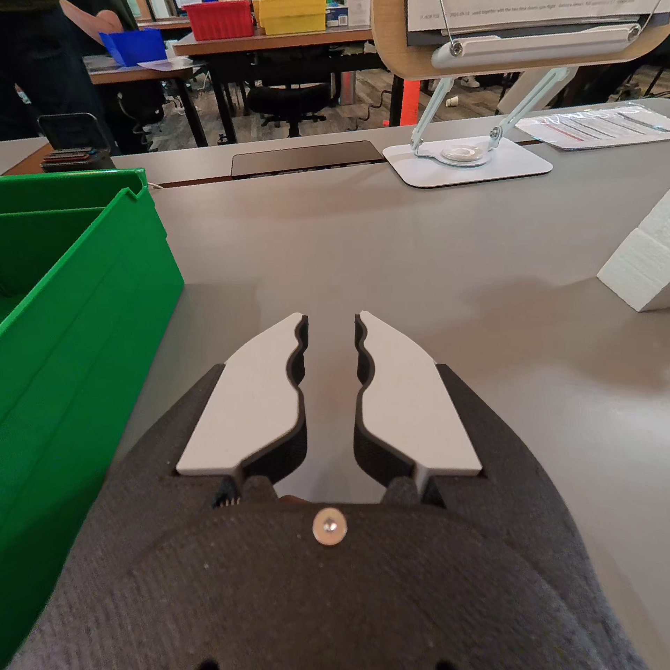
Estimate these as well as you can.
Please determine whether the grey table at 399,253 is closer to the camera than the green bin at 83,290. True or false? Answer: false
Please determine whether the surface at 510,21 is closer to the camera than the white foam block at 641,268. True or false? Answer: false
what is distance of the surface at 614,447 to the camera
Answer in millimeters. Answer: 170 millimeters.
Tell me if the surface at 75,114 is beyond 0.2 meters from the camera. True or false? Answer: true
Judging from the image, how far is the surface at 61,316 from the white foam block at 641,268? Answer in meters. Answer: About 0.397 meters apart.
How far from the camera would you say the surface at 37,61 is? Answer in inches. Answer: Estimated at 34.3 inches.
